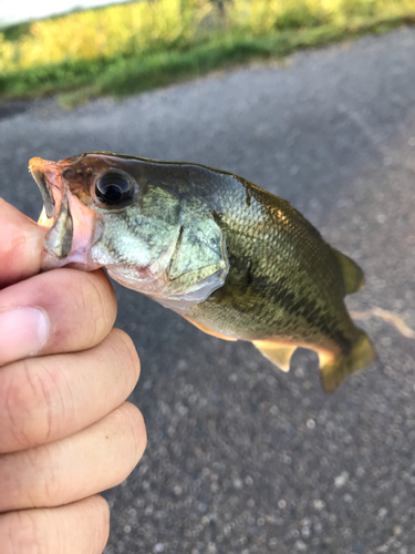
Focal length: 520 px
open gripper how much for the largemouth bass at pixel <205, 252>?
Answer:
~40 millimeters
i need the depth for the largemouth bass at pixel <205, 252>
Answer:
~140 millimeters
